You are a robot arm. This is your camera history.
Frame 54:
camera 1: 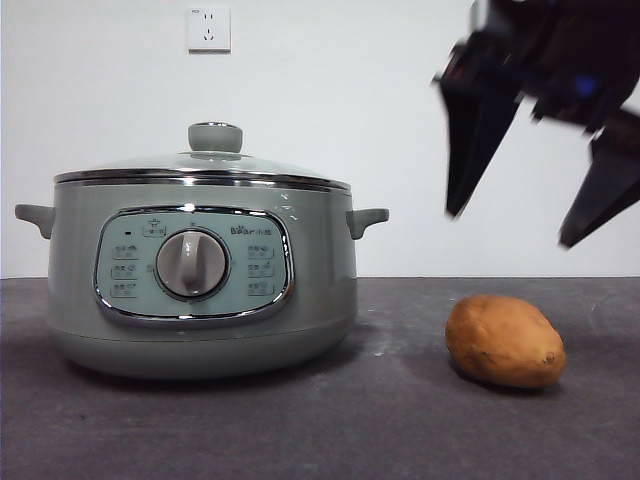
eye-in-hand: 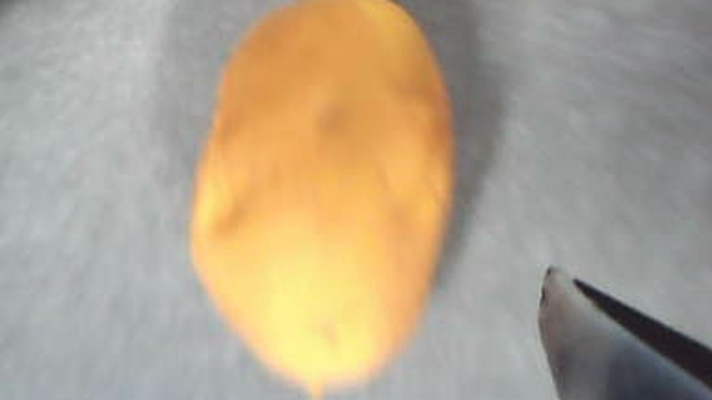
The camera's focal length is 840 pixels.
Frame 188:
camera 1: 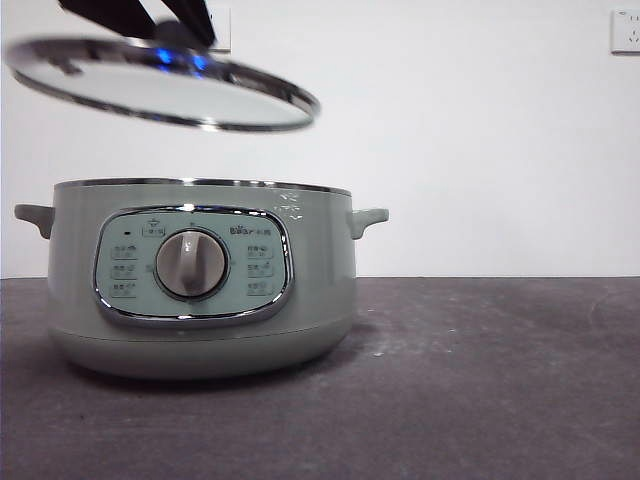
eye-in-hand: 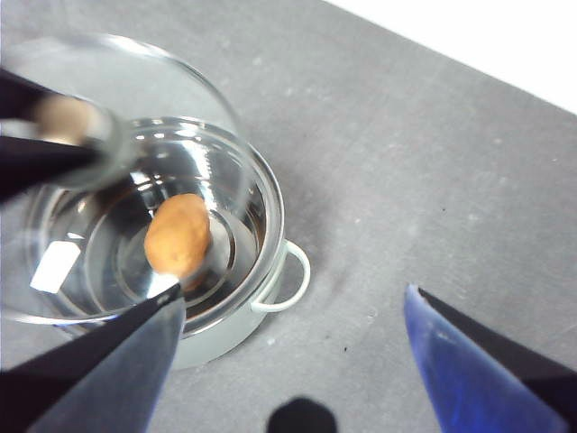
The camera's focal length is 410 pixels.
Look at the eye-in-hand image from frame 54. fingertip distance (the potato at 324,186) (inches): 2
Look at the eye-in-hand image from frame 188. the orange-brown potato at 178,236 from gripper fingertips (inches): 12
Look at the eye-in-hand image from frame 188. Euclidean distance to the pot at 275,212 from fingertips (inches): 10
